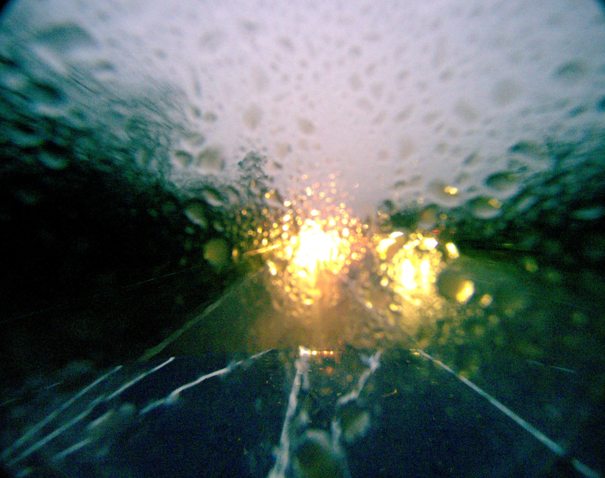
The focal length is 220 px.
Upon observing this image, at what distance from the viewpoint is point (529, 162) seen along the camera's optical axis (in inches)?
1776

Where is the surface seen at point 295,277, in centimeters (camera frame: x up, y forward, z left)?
(-151, 870, 29)

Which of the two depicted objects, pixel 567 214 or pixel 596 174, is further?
pixel 567 214

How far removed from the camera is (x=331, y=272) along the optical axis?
31.9 ft

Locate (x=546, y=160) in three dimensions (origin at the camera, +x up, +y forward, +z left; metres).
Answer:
(13.97, 39.18, -43.36)

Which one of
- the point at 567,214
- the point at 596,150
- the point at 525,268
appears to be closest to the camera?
the point at 525,268

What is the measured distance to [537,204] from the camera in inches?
1605

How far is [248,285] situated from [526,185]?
60.1m

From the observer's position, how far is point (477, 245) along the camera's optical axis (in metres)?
13.1

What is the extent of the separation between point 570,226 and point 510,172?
18.5 meters

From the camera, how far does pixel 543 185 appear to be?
39.5m

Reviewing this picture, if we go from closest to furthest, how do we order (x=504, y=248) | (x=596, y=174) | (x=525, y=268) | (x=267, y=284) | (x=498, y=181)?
(x=267, y=284) → (x=525, y=268) → (x=504, y=248) → (x=596, y=174) → (x=498, y=181)

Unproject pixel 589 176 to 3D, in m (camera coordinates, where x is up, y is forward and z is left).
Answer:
(7.65, 26.70, -34.97)

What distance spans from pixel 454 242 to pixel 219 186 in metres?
25.7

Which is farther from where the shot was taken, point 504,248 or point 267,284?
point 504,248

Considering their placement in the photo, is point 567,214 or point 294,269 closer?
point 294,269

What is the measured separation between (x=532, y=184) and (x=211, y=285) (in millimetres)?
57978

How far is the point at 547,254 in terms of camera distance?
30.2 ft

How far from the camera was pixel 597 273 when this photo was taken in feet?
23.6

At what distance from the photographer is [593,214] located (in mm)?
26537

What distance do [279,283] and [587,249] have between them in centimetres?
1193

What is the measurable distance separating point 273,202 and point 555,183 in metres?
59.4

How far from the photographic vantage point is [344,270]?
1017 cm
